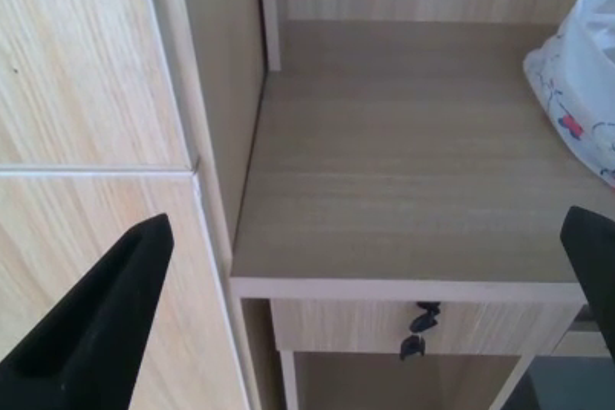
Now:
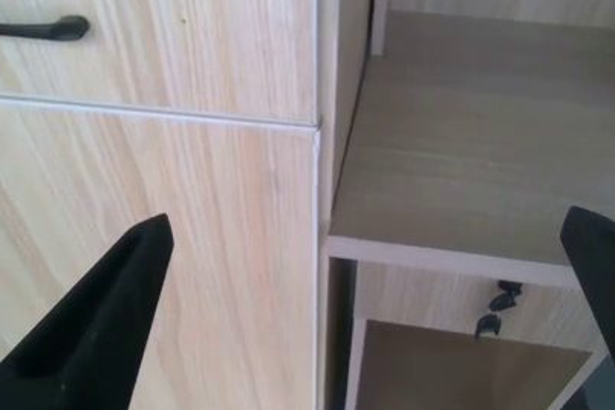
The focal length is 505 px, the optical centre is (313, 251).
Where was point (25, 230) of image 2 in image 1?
out of view
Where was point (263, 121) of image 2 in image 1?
[133, 169]
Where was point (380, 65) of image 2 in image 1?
[279, 80]
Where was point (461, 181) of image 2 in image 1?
[369, 200]
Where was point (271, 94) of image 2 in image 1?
[134, 140]
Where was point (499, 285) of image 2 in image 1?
[418, 306]
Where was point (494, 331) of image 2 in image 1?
[419, 350]
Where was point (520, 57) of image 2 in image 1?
[422, 59]
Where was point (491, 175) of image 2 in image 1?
[400, 190]
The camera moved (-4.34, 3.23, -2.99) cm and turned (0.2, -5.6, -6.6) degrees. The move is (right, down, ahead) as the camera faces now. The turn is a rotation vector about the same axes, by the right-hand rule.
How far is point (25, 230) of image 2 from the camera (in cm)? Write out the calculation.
Same point in image 1: out of view, so can't triangulate
Depth by eye ~ 56.0 cm
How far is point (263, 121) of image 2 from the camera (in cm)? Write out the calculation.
Same point in image 1: (133, 169)
Lens distortion: small
Without the rotation = (133, 169) rotated by (-0.2, 5.6, 6.6) degrees = (197, 156)
Disparity in x = 197 - 263 = -66 px
Pixels from centre = 197 - 313 = -116 px
Depth = (focal length * move right - pixels from centre * move ahead) / disparity = (505 * (-4.34) - (-116) * (-2.99)) / (-66) = (-2191.7 - 346.84) / (-66) = -2538.54 / (-66) = 38.5 cm
